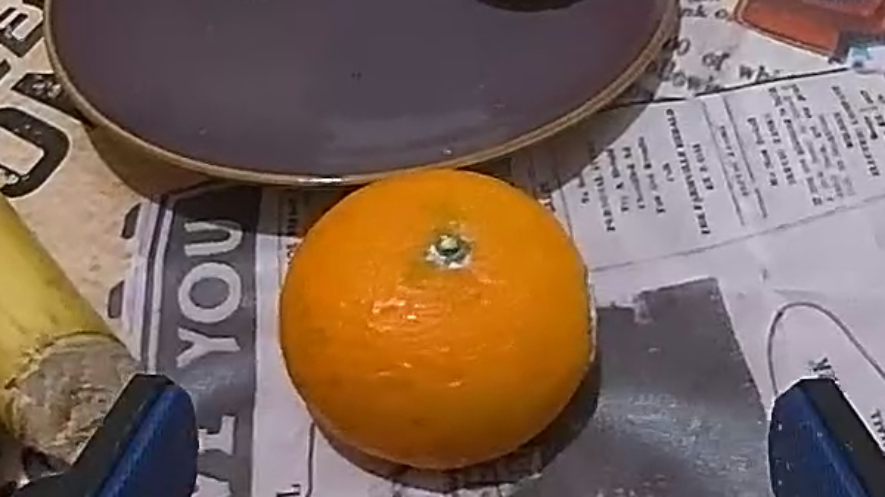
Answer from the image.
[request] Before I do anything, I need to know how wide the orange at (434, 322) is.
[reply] roughly 6.1 centimetres
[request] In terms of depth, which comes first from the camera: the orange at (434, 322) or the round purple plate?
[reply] the orange
